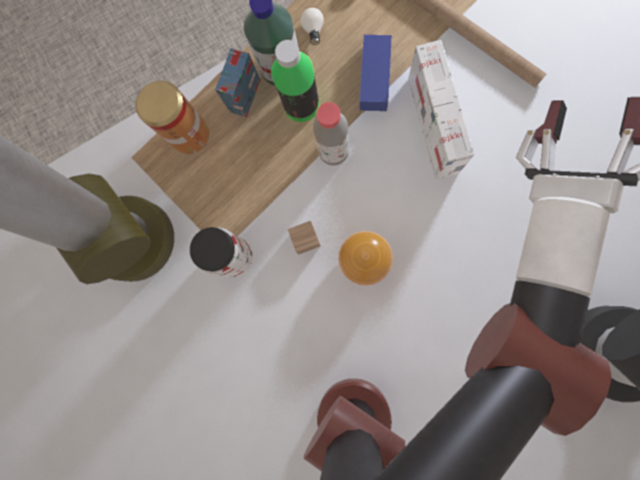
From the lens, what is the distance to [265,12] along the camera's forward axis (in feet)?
1.863

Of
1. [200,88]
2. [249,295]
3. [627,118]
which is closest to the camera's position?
[627,118]

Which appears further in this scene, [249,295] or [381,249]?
[249,295]

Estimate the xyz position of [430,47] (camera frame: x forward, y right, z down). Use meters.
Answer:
(0.613, 0.152, -0.265)

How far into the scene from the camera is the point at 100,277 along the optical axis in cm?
59.6

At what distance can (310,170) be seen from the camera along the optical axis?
0.700 metres

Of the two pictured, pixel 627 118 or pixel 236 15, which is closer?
pixel 627 118

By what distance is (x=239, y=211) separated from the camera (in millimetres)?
699

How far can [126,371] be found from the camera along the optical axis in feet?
2.229

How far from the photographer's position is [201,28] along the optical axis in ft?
5.337

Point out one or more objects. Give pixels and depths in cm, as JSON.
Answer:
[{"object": "box", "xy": [439, 111], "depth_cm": 59.9}, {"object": "jar", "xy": [220, 252], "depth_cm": 57.8}, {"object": "block", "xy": [375, 72], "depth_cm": 67.7}, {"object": "bottle", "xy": [295, 82], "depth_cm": 59.3}]

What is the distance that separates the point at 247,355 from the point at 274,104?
1.304 feet

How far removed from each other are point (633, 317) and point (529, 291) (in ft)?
0.857

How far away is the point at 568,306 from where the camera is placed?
1.197ft

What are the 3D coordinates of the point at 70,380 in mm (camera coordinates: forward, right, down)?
(684, -384, 216)

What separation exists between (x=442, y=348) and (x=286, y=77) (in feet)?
1.440

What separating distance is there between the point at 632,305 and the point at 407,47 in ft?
1.682

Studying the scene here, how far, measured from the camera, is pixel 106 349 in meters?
0.686
